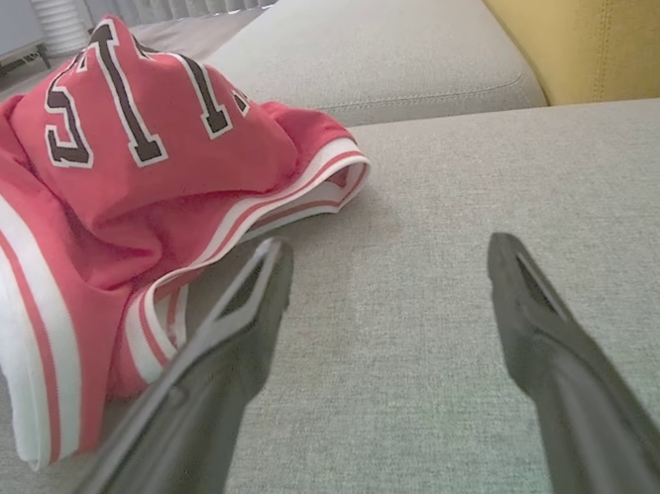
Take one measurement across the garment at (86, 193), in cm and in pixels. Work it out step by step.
Physical size ≈ 12.6 cm
Opposite edges: (1, 105), (185, 296)
Size in the image = sqrt((185 - 1)^2 + (296 - 105)^2) = 265 px
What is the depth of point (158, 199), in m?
0.21
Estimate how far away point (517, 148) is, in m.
0.34
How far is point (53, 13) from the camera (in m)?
2.94
